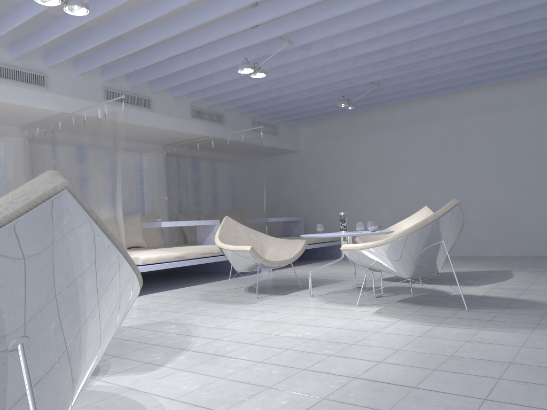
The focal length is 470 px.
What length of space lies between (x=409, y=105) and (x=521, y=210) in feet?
7.82

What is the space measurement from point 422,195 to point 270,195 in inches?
122

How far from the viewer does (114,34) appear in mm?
4345

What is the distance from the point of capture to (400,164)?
311 inches

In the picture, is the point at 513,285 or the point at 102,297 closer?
the point at 102,297

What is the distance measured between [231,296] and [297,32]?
2.71 metres

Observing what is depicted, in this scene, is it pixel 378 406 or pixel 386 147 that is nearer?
pixel 378 406

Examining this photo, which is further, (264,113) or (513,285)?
(264,113)

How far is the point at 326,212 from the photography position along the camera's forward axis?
8756 millimetres

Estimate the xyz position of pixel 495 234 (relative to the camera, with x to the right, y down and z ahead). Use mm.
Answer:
(3308, 441, 7042)

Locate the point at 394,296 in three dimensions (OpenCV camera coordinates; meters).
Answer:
(1.00, 0.75, 3.92)

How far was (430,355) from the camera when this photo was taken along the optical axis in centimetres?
220

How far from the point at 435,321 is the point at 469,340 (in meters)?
0.48

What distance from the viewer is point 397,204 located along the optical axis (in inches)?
313

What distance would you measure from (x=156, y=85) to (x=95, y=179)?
70.5 inches

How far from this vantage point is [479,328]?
266 cm

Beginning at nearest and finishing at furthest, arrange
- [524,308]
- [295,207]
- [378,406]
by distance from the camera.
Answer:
[378,406] → [524,308] → [295,207]

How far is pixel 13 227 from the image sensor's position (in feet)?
2.33

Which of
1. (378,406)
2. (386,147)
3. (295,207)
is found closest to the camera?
(378,406)

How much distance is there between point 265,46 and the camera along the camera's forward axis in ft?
16.6

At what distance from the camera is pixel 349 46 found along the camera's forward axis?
5260mm

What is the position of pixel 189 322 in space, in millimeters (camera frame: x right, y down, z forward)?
(-584, 814, 3290)

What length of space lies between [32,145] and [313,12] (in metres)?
3.59
